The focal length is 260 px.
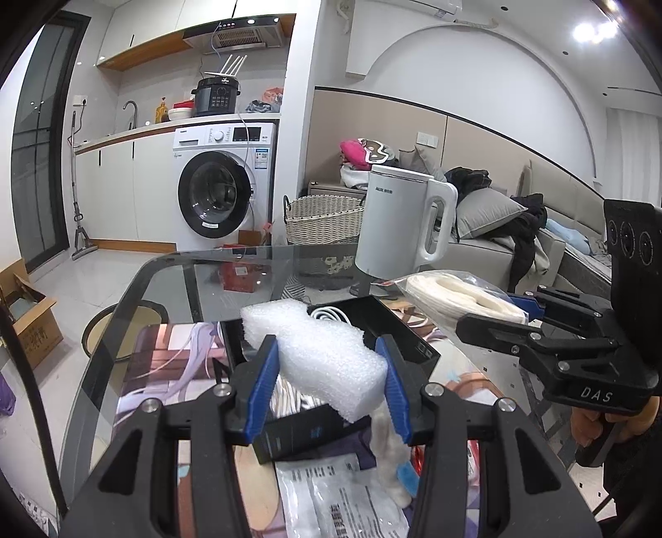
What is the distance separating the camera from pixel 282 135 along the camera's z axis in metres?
1.19

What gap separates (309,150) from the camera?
169.1cm

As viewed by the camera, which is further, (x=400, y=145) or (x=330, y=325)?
(x=400, y=145)

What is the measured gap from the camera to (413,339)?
24.1 cm

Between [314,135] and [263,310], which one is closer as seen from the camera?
[263,310]

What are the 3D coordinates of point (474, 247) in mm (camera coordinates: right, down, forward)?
(792, -152, 1230)

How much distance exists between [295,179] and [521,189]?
6.757 ft

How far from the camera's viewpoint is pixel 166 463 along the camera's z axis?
0.05 m

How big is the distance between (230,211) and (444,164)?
5.259ft

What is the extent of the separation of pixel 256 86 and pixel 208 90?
565mm

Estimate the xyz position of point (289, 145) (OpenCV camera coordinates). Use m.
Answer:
(-0.219, -0.689, 1.214)

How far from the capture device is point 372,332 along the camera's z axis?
29.8cm

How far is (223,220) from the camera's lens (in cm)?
125.6

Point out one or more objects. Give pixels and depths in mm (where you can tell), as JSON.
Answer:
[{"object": "white foam block", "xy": [314, 352], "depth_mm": 108}, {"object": "white cable", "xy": [328, 314]}, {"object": "black tray", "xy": [408, 337], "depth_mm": 248}, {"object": "glass table", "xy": [173, 289]}, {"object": "small plush toy", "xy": [391, 455], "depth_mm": 145}, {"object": "white kettle", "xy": [401, 231], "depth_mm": 477}]

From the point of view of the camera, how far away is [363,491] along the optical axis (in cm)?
14.5

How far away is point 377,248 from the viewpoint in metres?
0.51

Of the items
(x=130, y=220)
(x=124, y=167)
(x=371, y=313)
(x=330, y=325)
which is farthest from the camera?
(x=130, y=220)

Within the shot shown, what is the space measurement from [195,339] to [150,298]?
158mm
